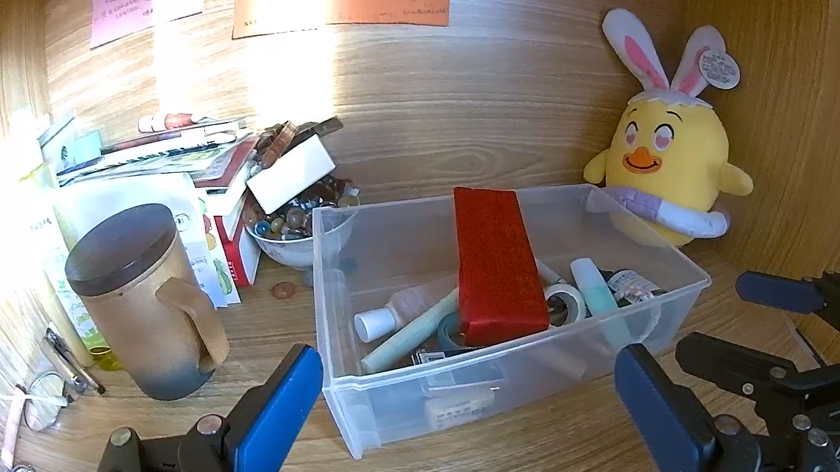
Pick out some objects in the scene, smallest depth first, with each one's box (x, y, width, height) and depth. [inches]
1. red box: [454, 187, 95, 159], 9.2 in
2. tape roll: [436, 311, 30, 41], 9.5 in
3. white bottle: [570, 257, 48, 59], 9.8 in
4. tape roll: [544, 283, 43, 42], 10.1 in
5. white bottle: [354, 276, 103, 67], 10.3 in
6. white box: [247, 135, 89, 79], 10.7 in
7. bowl: [247, 228, 67, 43], 11.0 in
8. clear plastic bin: [313, 184, 397, 274], 11.5 in
9. yellow plush toy: [584, 8, 169, 238], 12.8 in

